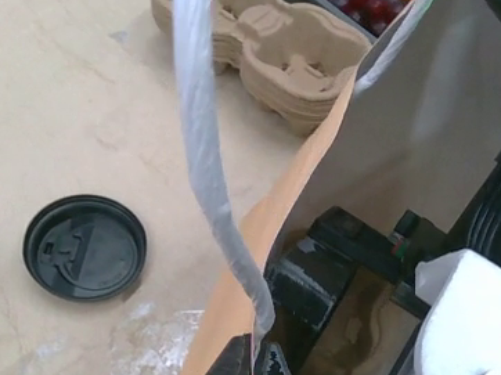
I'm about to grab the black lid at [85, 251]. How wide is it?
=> roughly 9 cm
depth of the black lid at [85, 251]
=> 43 cm, roughly.
